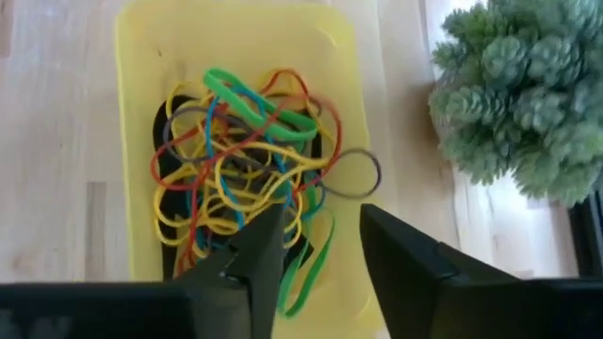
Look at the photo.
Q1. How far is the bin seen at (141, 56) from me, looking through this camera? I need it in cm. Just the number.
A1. 16.6

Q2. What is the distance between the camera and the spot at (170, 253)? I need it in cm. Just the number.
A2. 17.4

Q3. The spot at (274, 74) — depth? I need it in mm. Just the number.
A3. 225

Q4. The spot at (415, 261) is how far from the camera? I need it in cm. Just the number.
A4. 6.9

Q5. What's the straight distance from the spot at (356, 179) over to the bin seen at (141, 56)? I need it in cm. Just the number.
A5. 14.0

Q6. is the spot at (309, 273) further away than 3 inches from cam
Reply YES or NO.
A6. YES

